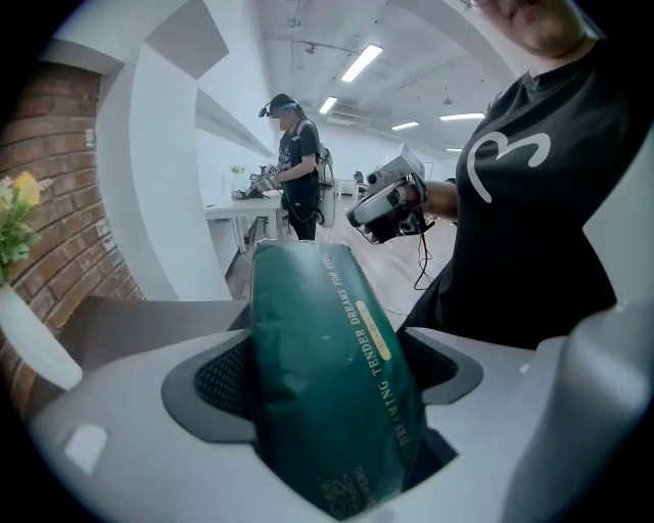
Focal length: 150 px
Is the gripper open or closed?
Partly open, not fully closed

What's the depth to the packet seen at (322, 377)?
0.06 m

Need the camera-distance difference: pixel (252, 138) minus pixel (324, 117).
-2.17 m

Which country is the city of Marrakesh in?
Morocco

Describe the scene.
A green packet with gold and pale lettering sits between the gripper's dark pads in a bright, white-walled room. A person in a black T-shirt with a white heart-like outline stands close by on the right holding a grey and white device, while another person wearing a cap and a backpack stands at a white table farther back. On the left are a brick wall and some flowers.

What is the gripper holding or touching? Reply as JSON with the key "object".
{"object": "green packet"}

